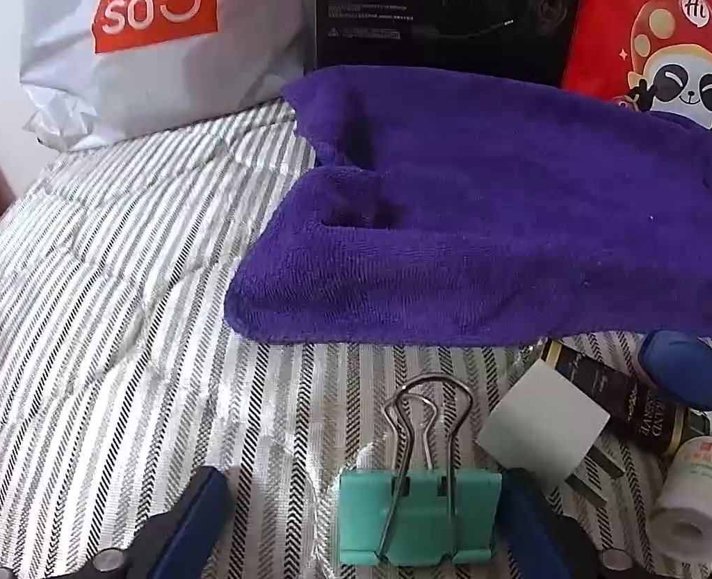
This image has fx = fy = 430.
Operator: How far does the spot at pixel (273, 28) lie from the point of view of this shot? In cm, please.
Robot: That's 27.4 centimeters.
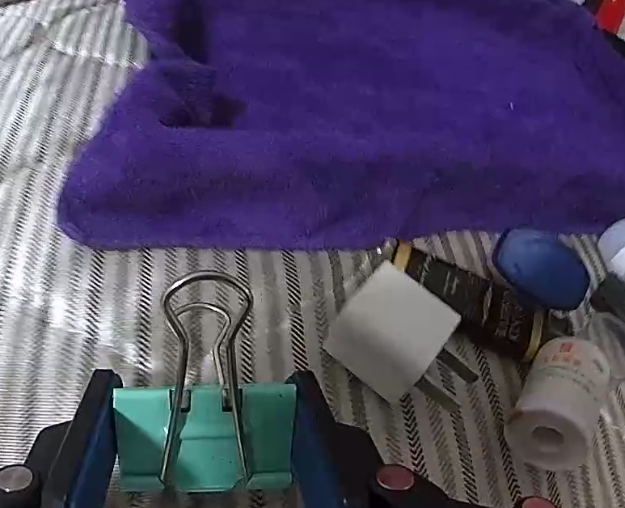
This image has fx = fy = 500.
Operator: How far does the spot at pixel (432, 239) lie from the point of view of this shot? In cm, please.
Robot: That's 18.6 centimeters.
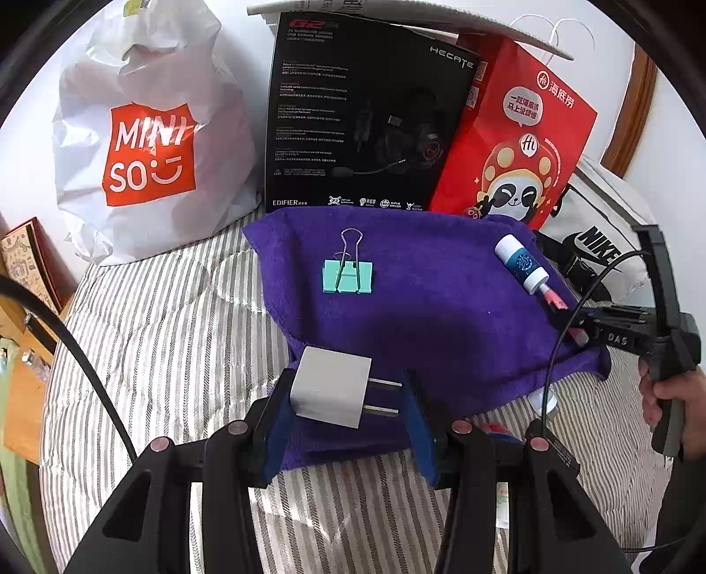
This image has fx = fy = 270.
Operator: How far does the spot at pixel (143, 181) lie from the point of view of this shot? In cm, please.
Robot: That's 14.6 centimeters.
